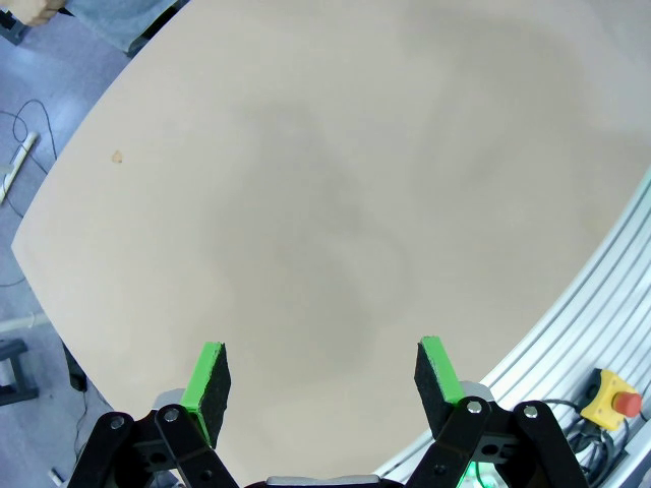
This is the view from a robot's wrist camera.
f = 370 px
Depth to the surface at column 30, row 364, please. approximately 1451mm
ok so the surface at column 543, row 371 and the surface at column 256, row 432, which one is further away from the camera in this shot the surface at column 543, row 371
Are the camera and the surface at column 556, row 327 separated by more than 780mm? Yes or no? no
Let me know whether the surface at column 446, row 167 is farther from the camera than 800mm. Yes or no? no
